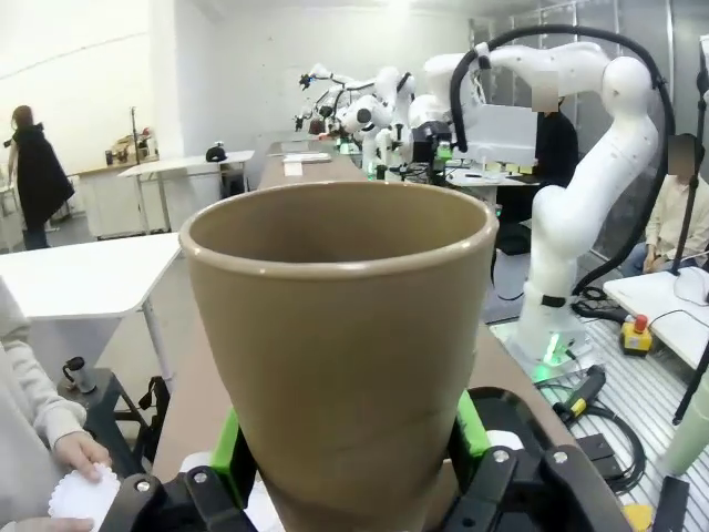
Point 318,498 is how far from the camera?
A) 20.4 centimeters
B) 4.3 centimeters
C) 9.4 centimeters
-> C)
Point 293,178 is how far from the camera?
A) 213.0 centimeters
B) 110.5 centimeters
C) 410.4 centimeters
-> A)
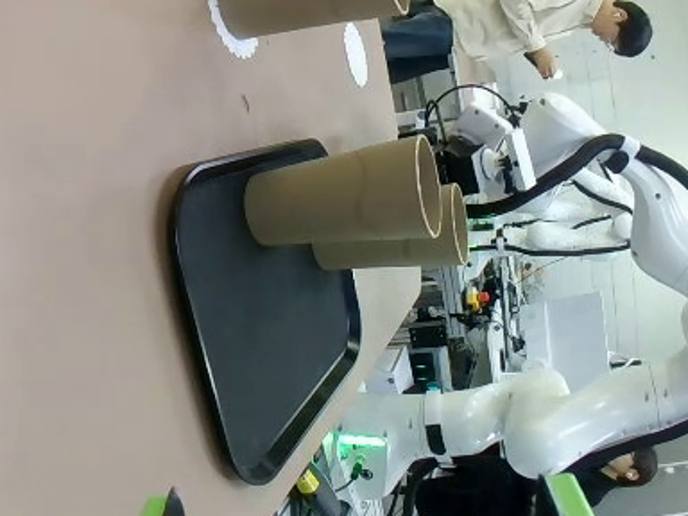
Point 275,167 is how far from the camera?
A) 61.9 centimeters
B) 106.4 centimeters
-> A)
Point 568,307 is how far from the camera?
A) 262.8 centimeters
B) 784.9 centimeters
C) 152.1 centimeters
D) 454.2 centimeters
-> A)
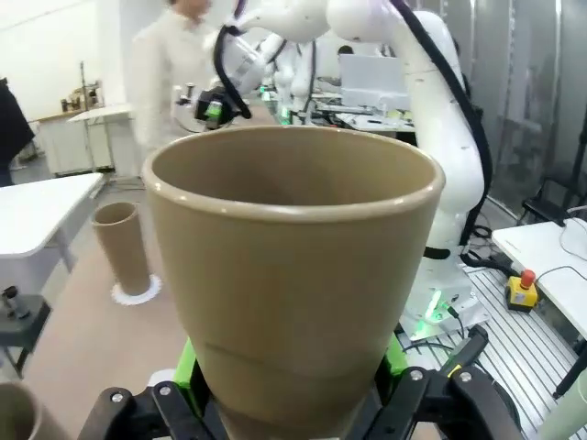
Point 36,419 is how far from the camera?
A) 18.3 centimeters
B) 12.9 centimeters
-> A)
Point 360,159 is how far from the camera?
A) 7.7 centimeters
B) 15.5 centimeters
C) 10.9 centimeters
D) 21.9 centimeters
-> C)
